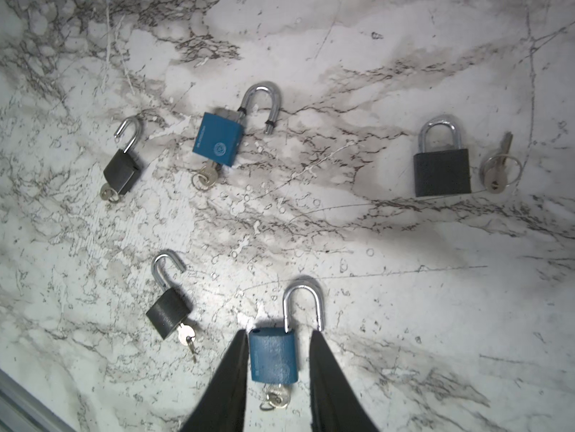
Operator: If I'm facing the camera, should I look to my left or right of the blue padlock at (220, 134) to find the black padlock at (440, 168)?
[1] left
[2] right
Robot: 1
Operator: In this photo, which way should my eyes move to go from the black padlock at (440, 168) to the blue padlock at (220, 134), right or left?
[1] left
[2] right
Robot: 1
